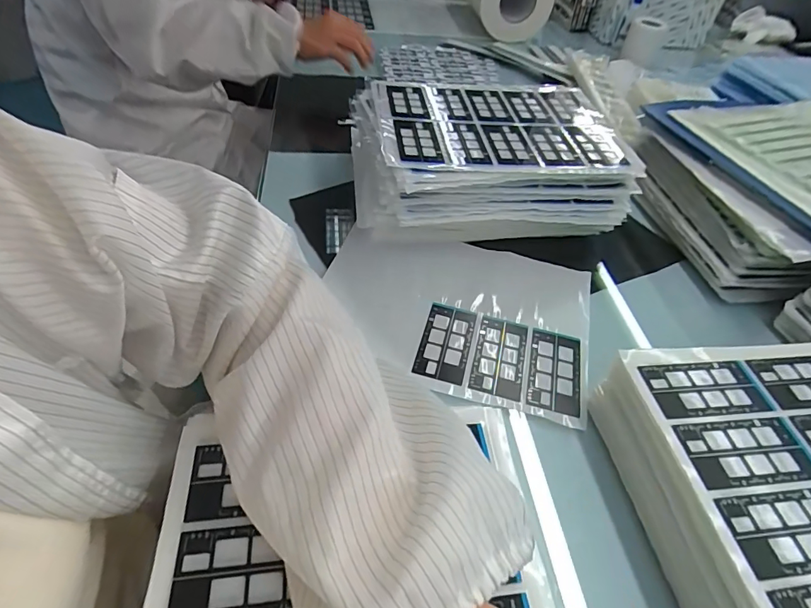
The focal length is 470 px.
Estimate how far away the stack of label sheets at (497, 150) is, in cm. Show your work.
Endpoints: (354, 166), (644, 166)
Physical size: about 35.8 cm
Size in the image = 644 - 354 = 290 px
Depth = focal length * physical size / size in the image = 470 * 35.8 / 290 = 58.0 cm
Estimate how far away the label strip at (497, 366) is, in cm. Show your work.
Endpoints: (419, 341), (582, 385)
Physical size: about 15.6 cm
Size in the image = sqrt((582 - 419)^2 + (385 - 341)^2) = 169 px
Depth = focal length * physical size / size in the image = 470 * 15.6 / 169 = 43.4 cm
